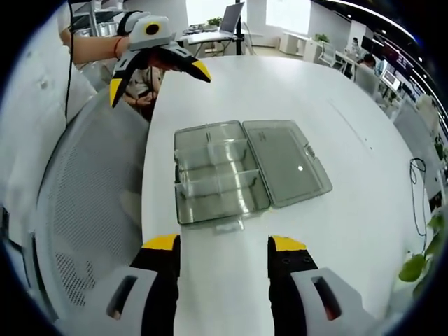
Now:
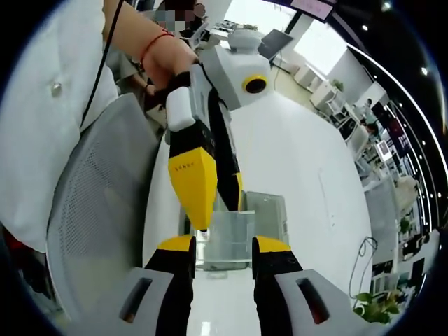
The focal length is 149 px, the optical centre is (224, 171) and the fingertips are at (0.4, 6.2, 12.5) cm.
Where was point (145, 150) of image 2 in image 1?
[139, 134]
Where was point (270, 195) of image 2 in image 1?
[276, 121]
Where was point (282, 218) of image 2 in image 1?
[301, 141]
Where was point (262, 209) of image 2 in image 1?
[271, 138]
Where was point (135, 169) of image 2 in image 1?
[128, 151]
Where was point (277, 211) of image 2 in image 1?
[291, 135]
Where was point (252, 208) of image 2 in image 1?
[257, 138]
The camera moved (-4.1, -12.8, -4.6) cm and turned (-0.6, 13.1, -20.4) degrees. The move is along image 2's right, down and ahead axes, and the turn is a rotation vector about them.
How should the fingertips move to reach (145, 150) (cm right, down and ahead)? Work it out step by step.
In image 1: (139, 134)
Lens distortion: too large to triangulate
Depth ≈ 29.2 cm
Right of the camera ≈ -17.3 cm
Down from the camera ≈ -4.7 cm
Offset = (right, down, depth) − fingertips = (-17.3, -4.7, 29.2) − (0.4, 6.2, 12.5) = (-17.7, -10.9, 16.7) cm
Is that point where the fingertips would close? no
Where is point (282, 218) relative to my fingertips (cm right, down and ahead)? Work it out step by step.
In image 1: (301, 141)
Lens distortion: too large to triangulate
Depth ≈ 32.7 cm
Right of the camera ≈ 14.0 cm
Down from the camera ≈ 11.3 cm
Offset = (right, down, depth) − fingertips = (14.0, 11.3, 32.7) − (0.4, 6.2, 12.5) = (13.6, 5.1, 20.2) cm
Is that point where the fingertips would close? no
